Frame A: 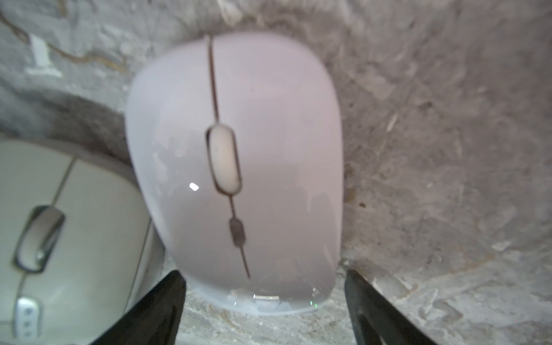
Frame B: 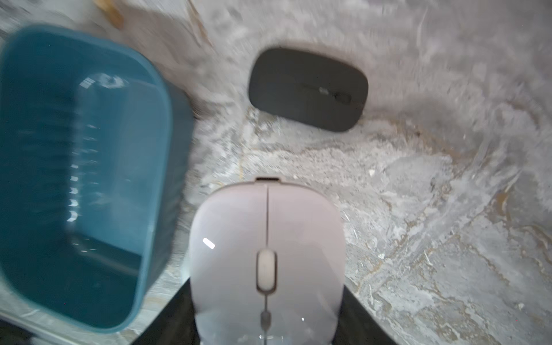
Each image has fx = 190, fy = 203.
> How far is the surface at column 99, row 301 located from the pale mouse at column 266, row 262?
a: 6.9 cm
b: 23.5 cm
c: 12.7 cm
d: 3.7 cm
b
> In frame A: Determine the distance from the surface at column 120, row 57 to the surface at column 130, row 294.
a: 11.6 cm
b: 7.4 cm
b
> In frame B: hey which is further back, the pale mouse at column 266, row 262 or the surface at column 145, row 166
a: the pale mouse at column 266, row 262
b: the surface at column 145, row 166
b
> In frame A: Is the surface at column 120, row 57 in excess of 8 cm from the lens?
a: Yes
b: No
b
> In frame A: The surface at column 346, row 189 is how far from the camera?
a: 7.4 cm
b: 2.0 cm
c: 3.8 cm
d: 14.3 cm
a
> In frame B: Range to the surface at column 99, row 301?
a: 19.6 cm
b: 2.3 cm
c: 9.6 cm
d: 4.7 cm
a
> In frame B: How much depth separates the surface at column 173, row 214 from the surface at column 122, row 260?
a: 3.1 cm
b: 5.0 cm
a
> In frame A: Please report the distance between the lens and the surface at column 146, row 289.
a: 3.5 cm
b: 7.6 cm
b
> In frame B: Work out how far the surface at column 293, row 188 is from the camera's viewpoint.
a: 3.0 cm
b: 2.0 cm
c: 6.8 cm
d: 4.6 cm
c
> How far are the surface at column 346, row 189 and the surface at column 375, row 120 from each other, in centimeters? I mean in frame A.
2.5 cm
